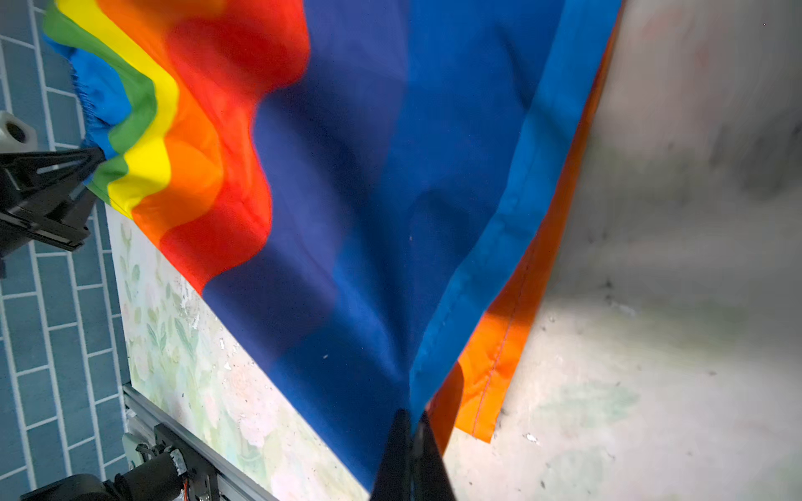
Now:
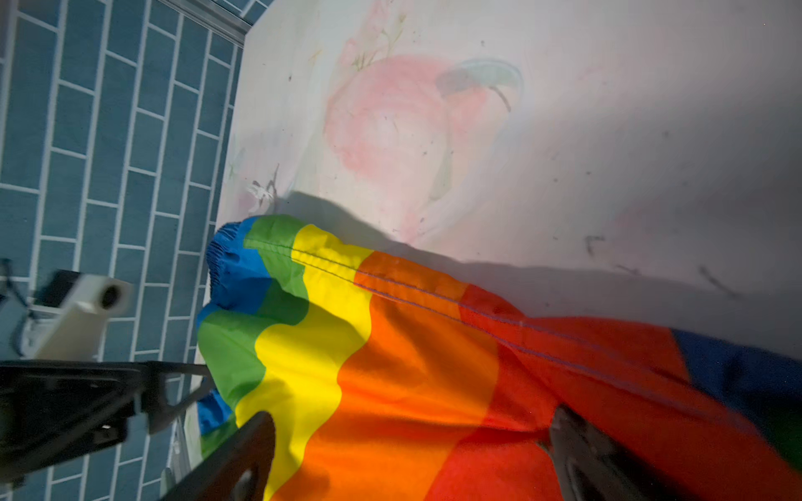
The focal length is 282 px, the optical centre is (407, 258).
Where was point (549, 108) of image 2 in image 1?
out of view
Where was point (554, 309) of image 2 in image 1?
out of view
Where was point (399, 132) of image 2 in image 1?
out of view
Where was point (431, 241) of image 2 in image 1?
out of view
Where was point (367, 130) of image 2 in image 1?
out of view
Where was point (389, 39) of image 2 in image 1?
out of view
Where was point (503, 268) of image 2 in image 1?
out of view
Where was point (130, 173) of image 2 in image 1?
out of view
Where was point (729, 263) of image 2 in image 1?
out of view
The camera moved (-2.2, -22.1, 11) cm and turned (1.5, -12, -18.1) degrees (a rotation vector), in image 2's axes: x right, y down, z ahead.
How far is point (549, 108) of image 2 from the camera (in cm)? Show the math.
In image 1: out of view, so can't triangulate
Depth ≈ 11.1 cm
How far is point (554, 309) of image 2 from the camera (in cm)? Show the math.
In image 1: out of view, so can't triangulate
Depth ≈ 10.2 cm
